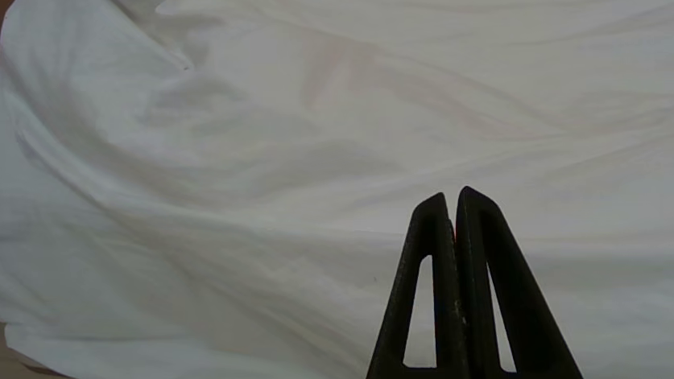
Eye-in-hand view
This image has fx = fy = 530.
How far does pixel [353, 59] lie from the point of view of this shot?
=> 439 mm.
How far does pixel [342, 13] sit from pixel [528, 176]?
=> 252 mm.
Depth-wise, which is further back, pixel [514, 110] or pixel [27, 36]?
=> Pixel [27, 36].
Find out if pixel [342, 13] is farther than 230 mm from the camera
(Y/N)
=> Y.
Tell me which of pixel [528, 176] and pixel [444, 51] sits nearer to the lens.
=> Pixel [528, 176].
